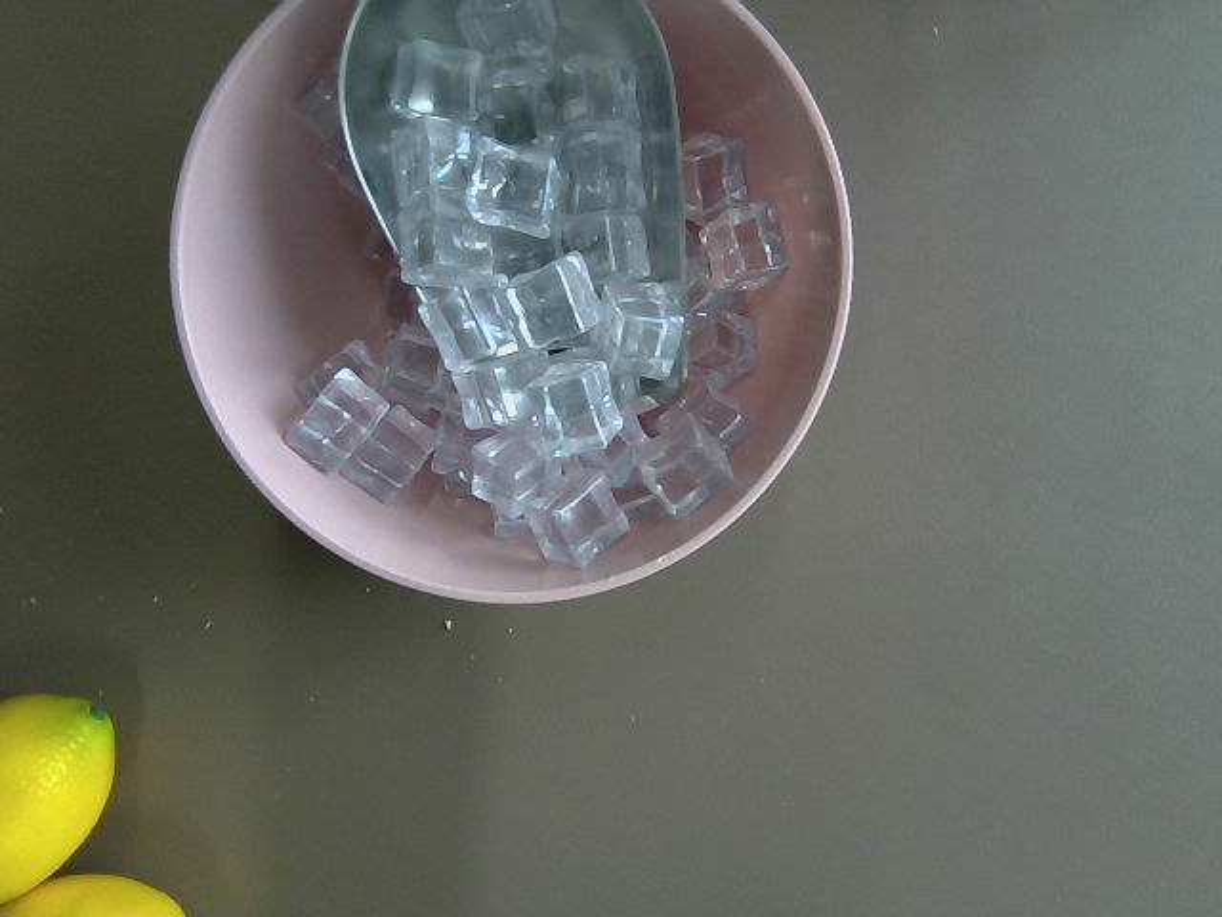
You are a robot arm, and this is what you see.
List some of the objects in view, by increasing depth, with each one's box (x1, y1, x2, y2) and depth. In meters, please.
- clear ice cube: [506, 254, 603, 350]; 0.258 m
- clear ice cube: [466, 138, 559, 239]; 0.260 m
- clear ice cube: [558, 53, 642, 126]; 0.261 m
- clear ice cube: [529, 357, 622, 455]; 0.263 m
- clear ice cube: [559, 124, 647, 214]; 0.264 m
- clear ice cube: [390, 38, 483, 120]; 0.264 m
- clear ice cube: [561, 212, 651, 285]; 0.266 m
- clear ice cube: [418, 277, 519, 371]; 0.266 m
- clear ice cube: [453, 352, 548, 428]; 0.270 m
- clear ice cube: [527, 472, 630, 567]; 0.279 m
- clear ice cube: [636, 415, 733, 518]; 0.280 m
- clear ice cube: [286, 369, 390, 472]; 0.291 m
- pink bowl: [172, 0, 852, 602]; 0.295 m
- clear ice cube: [701, 203, 787, 290]; 0.298 m
- clear ice cube: [340, 405, 435, 502]; 0.298 m
- clear ice cube: [682, 134, 748, 224]; 0.299 m
- clear ice cube: [296, 340, 376, 405]; 0.310 m
- yellow lemon: [0, 693, 115, 902]; 0.322 m

